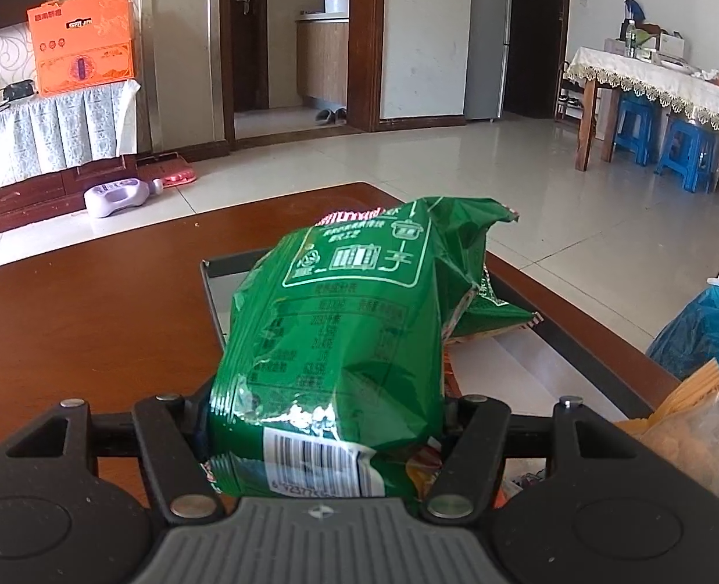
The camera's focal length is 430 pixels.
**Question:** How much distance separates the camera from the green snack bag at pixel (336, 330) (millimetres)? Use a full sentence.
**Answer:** The green snack bag at pixel (336, 330) appears at a camera distance of 96 millimetres.

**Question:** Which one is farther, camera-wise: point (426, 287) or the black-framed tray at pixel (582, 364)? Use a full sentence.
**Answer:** For point (426, 287) versus the black-framed tray at pixel (582, 364), the deeper object is the black-framed tray at pixel (582, 364).

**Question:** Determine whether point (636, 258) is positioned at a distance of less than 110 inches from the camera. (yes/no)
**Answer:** Yes.

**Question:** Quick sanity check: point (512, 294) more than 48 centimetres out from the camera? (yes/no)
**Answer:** No.

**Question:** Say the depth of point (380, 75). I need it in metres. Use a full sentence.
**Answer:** The camera is separated from point (380, 75) by 2.543 metres.

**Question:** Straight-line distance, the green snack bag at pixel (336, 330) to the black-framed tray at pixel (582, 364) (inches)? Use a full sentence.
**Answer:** The estimated distance from the black-framed tray at pixel (582, 364) to the green snack bag at pixel (336, 330) is 6.8 inches.

